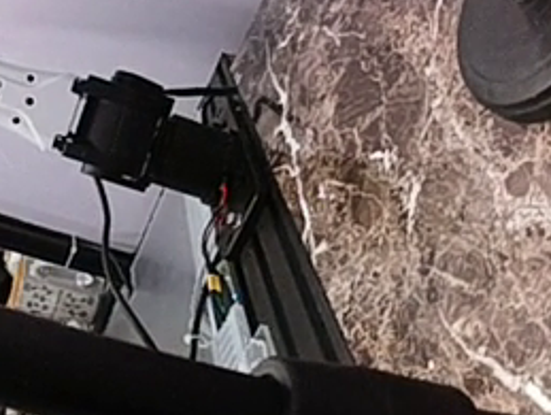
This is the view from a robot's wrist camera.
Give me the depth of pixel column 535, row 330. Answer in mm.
Around 257 mm
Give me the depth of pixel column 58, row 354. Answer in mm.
Around 84 mm
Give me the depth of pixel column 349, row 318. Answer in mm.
Around 385 mm
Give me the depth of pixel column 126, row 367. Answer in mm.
Around 87 mm
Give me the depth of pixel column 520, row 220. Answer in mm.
Around 283 mm
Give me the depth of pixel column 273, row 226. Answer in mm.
Around 520 mm
